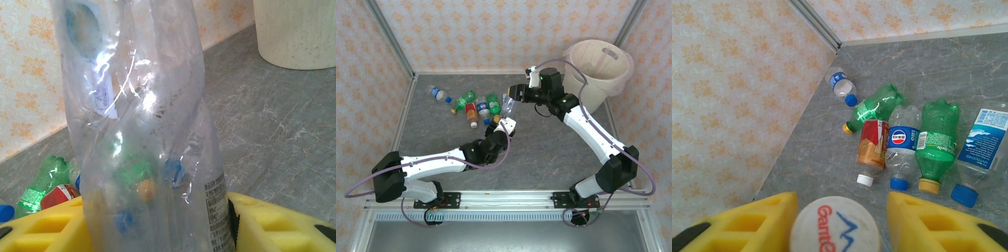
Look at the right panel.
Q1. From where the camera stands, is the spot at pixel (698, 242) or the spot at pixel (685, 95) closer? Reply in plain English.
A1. Of the spot at pixel (698, 242) and the spot at pixel (685, 95), nearest the camera position is the spot at pixel (698, 242).

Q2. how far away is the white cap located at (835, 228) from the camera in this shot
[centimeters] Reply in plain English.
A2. The estimated depth of the white cap located at (835, 228) from the camera is 7.0 cm.

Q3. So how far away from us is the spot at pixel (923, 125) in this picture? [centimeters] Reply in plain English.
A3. The spot at pixel (923, 125) sits 35.7 cm from the camera.

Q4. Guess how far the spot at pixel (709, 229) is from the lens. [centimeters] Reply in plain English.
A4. The depth at the spot at pixel (709, 229) is 6.0 cm.

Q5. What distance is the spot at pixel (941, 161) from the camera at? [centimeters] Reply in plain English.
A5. From the lens, the spot at pixel (941, 161) is about 31.8 cm away.

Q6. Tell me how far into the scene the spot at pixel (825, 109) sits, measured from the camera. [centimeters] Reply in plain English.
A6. The spot at pixel (825, 109) lies at roughly 64.3 cm from the camera.

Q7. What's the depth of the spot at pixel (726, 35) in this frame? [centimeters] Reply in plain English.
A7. The camera is separated from the spot at pixel (726, 35) by 58.0 cm.

